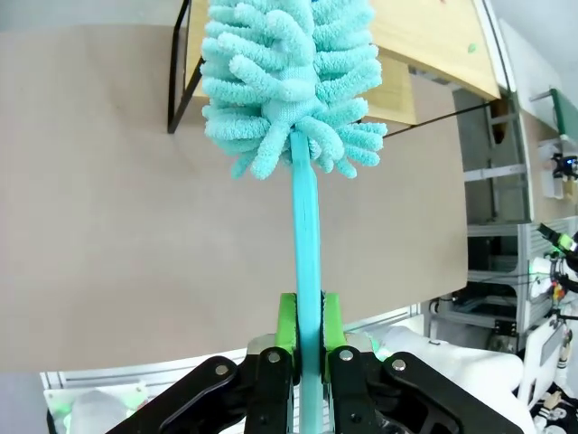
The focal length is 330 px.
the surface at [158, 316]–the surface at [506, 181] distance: 338.9 cm
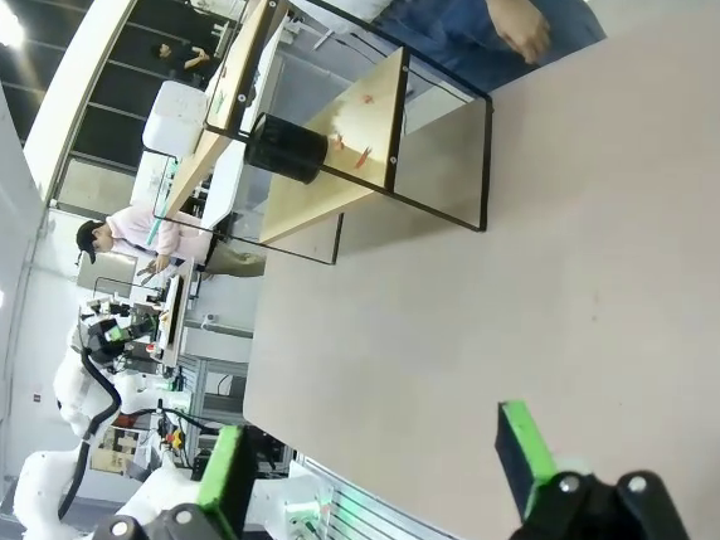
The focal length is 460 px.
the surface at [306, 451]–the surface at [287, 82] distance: 217.8 cm
